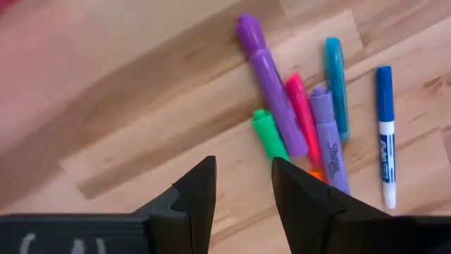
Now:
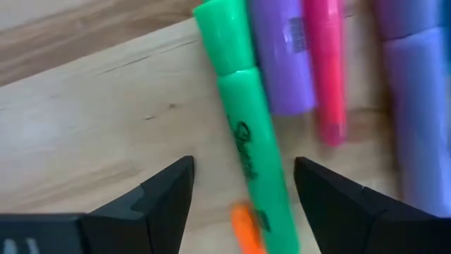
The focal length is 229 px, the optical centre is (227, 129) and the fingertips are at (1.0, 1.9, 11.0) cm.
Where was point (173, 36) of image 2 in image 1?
[237, 130]
